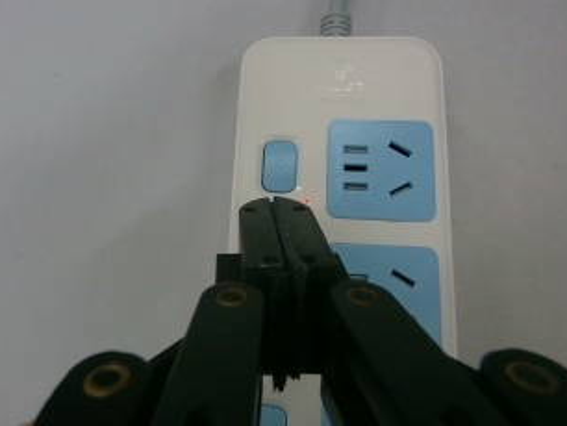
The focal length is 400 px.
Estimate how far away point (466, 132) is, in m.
0.166
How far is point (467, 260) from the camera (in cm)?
15.3
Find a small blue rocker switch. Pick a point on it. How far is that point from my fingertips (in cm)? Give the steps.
Where the fingertips would meet: pixel (273, 230), depth ≈ 11.4 cm
Small blue rocker switch: pixel (282, 163), depth ≈ 13.9 cm
Forward = object depth - fingertip depth = 13.9 - 11.4 = 2.5 cm
Right of the fingertips ≈ 0.5 cm
Down from the fingertips ≈ -2.1 cm
Straight-line distance = √(forward² + right² + down²) = √(2.5² + 0.5² + (-2.1)²) = 3.3 cm
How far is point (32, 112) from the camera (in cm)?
18.6
